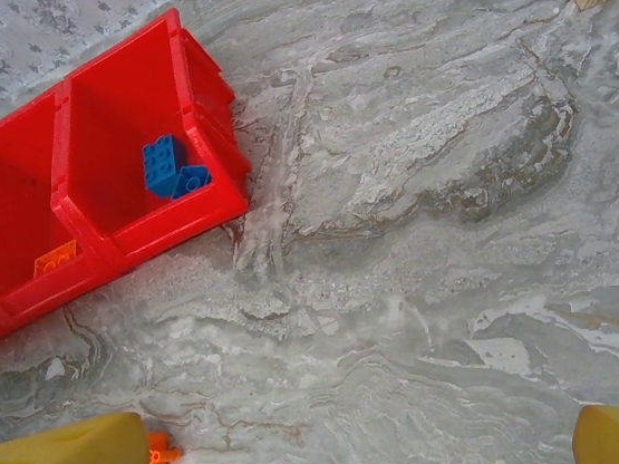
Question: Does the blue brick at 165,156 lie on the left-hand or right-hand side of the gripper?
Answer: left

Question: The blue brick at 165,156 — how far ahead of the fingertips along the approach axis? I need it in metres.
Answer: 0.309

